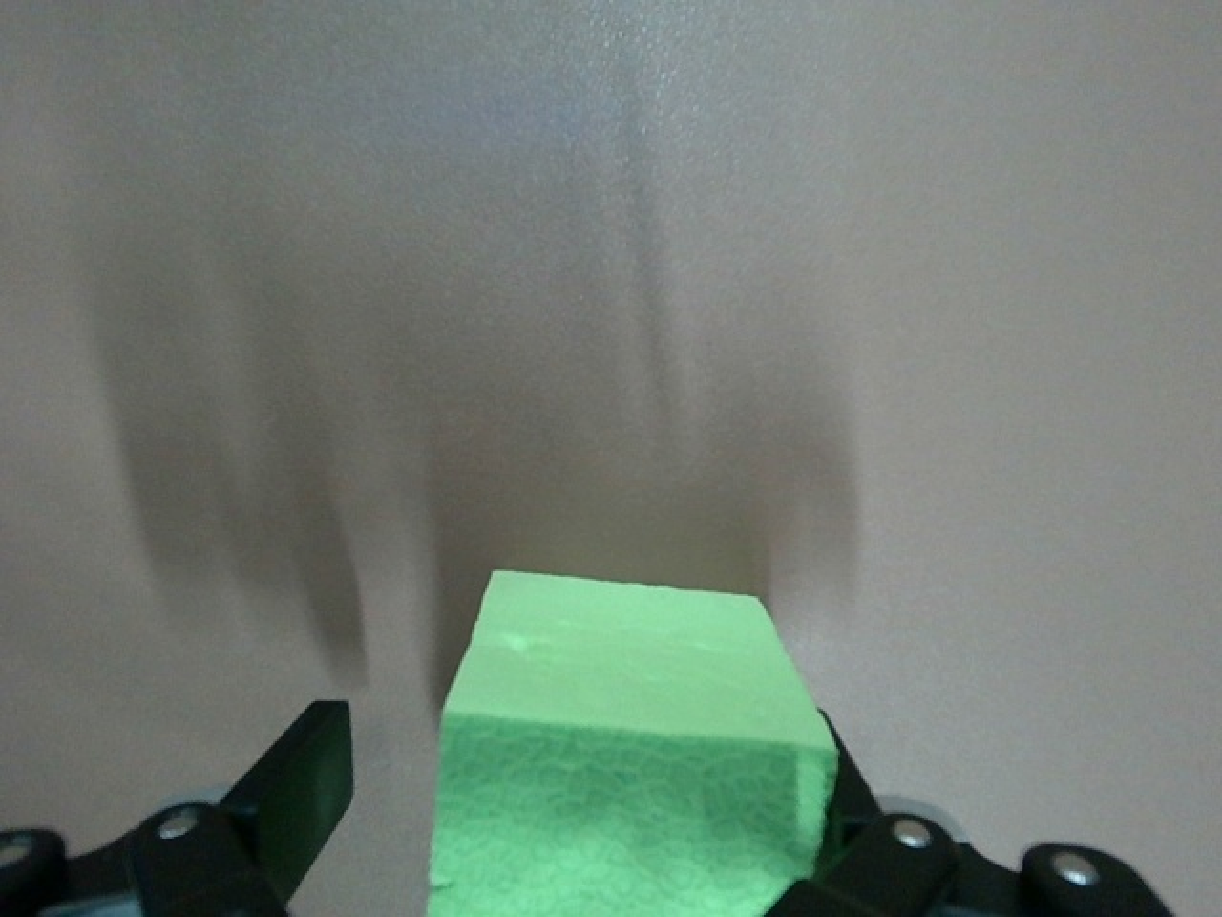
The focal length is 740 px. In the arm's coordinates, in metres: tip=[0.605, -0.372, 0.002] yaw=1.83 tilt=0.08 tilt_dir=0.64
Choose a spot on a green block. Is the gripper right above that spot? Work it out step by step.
Green block: pixel (621, 753)
Going straight down, the gripper lands at: (571, 727)
Gap right in the image ≈ 0.009 m
Gap up in the image ≈ 0.028 m, ignoring height (the point only appears below the landing spot because of the viewpoint)
Image right, in the arm's axes = (cos(yaw), sin(yaw)) = (cos(1.83), sin(1.83)) = (-0.256, 0.967)
Image up, in the arm's axes = (-sin(yaw), cos(yaw)) = (-0.967, -0.256)
Move = gap right · image right + gap up · image up = 0.009 · (-0.256, 0.967) + 0.028 · (-0.967, -0.256) = (-0.029, 0.002) m
Target = tip + move = (0.605, -0.372) + (-0.029, 0.002) = (0.576, -0.370) m
Distance to move = √((-0.029)² + 0.002²) = 0.029 m
Lined up (within 0.02 m)? 0.029 ≥ 0.02, so no
